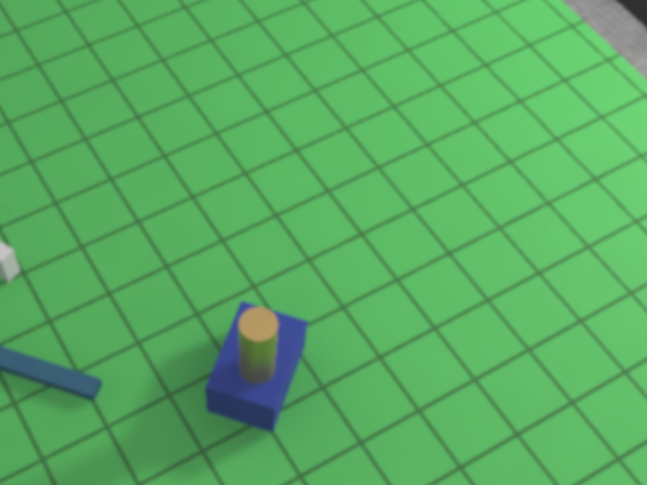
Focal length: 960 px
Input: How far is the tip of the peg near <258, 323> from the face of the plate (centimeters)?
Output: approx. 5.1cm
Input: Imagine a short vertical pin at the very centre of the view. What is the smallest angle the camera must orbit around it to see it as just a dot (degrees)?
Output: approx. 35 degrees
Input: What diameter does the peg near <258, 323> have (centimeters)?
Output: approx. 2.1cm
